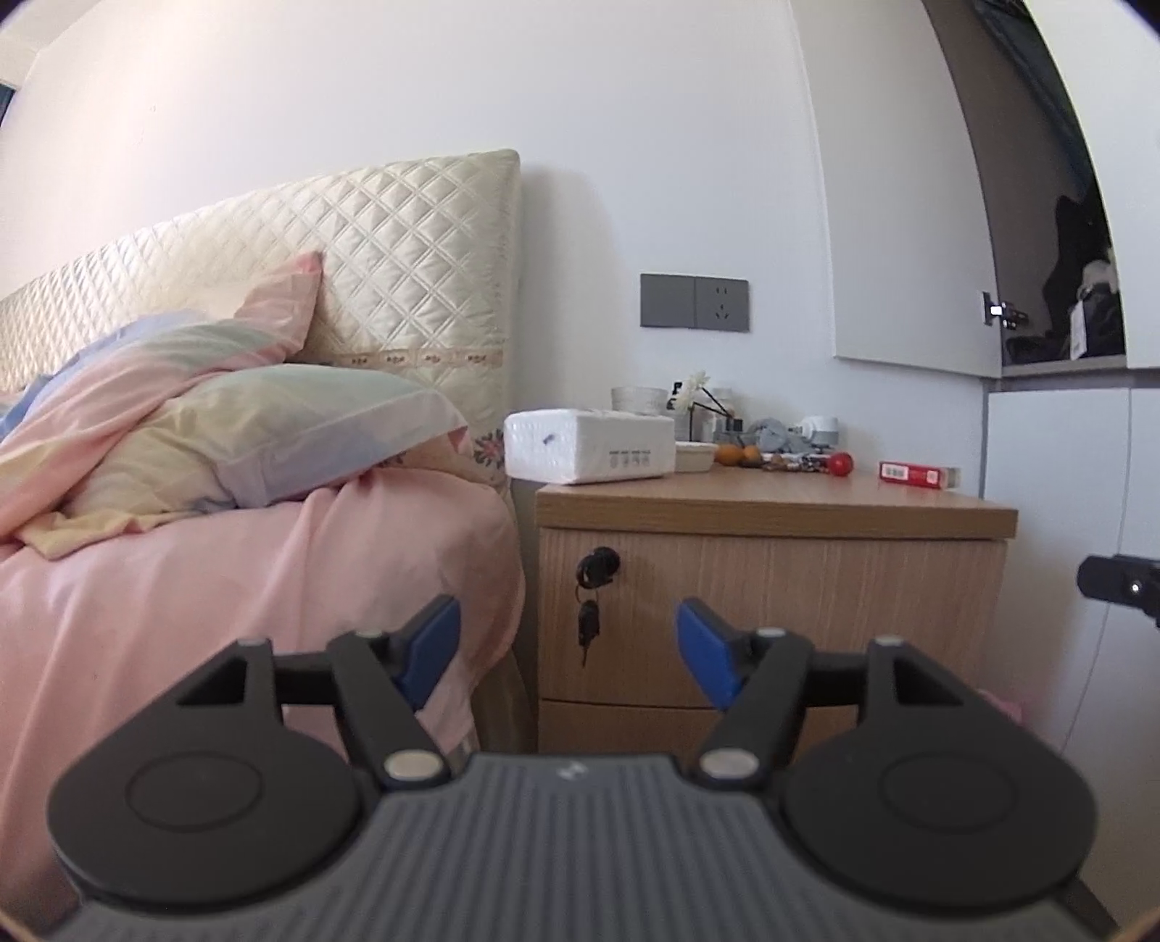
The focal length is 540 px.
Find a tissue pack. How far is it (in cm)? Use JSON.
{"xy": [588, 446], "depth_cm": 40.8}
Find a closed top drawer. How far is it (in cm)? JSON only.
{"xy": [798, 617], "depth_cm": 36.6}
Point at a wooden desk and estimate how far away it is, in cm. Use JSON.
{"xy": [776, 501], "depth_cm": 35.2}
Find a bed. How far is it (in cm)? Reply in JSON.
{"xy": [254, 566], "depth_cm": 23.9}
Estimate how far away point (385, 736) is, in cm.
6.5
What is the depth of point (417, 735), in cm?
6.7
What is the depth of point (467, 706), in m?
0.348
